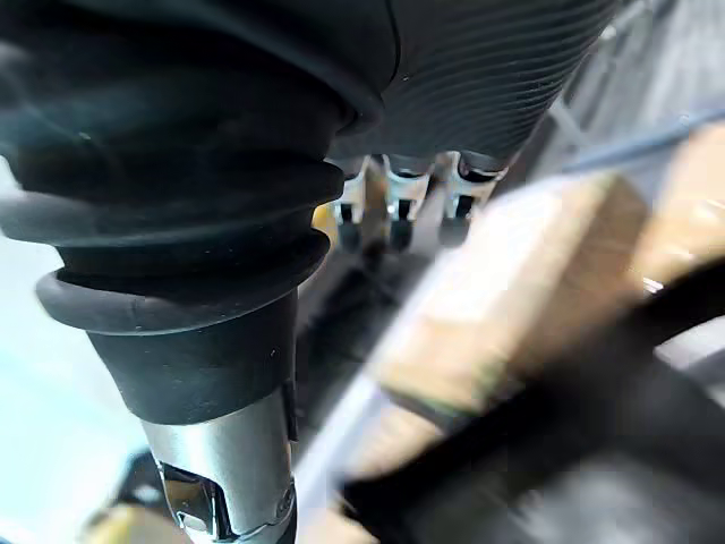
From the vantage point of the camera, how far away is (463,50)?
0.212 feet

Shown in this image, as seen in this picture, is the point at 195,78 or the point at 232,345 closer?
the point at 195,78

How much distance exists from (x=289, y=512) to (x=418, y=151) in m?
0.119

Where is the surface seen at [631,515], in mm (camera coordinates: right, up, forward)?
(101, -83, 124)

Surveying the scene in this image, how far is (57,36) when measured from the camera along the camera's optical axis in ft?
0.129

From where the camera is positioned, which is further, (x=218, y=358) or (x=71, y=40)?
(x=218, y=358)

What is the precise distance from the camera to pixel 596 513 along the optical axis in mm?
132

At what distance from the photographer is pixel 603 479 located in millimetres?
138

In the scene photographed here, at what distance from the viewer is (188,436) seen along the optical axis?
7.5 cm

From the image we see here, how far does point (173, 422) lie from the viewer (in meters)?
0.073

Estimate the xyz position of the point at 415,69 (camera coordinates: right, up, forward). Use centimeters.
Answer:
(1.2, 4.3, 6.8)

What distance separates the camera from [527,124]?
8.9 cm

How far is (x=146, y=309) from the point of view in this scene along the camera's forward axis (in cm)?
5.6

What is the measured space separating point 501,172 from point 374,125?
0.067 metres

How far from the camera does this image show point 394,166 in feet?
0.417

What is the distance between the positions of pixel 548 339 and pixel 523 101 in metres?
0.141

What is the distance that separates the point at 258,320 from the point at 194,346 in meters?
0.013

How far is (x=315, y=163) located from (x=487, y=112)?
4.6 cm

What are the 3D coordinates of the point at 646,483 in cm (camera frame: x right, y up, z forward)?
(10.9, -7.3, 12.7)

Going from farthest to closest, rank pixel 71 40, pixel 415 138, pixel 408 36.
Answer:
1. pixel 415 138
2. pixel 408 36
3. pixel 71 40

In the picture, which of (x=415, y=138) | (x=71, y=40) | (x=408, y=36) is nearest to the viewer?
(x=71, y=40)

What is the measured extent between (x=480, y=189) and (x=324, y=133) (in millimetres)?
84

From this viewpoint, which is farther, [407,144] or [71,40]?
[407,144]
